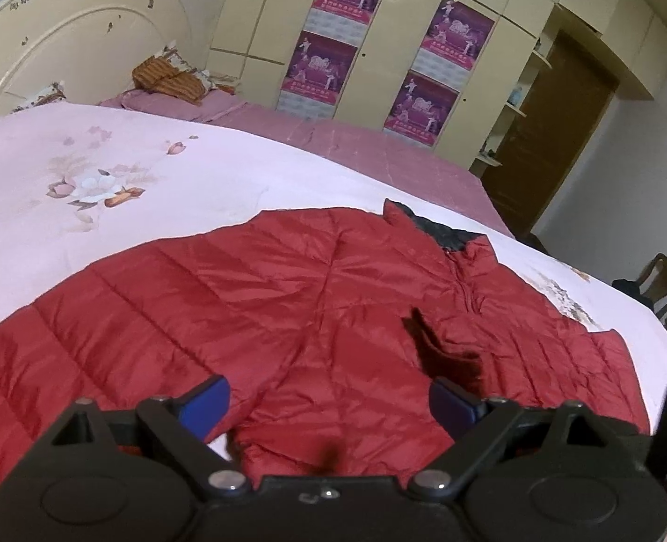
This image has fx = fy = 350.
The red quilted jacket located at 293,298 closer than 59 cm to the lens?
yep
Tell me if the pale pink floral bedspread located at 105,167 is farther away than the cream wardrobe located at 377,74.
nope
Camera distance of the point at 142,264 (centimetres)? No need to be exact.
It's 21 cm away.
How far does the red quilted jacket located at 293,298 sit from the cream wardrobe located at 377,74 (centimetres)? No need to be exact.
Roughly 204 cm.
